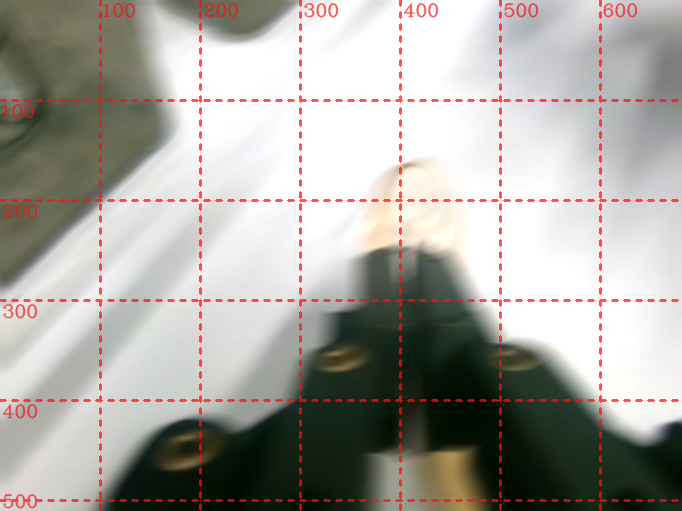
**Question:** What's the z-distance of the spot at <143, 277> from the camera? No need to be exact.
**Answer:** approximately 12 cm

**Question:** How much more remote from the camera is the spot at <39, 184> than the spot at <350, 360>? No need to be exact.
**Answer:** approximately 4 cm

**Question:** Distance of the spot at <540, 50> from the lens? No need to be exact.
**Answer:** approximately 18 cm

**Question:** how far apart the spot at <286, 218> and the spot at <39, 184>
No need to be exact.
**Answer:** approximately 6 cm

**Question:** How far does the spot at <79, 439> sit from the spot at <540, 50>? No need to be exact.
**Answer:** approximately 20 cm

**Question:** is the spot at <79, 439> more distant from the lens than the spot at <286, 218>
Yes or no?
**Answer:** no

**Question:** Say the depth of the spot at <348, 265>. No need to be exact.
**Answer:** approximately 13 cm

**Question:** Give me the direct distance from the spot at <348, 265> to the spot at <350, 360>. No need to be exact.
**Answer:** approximately 6 cm

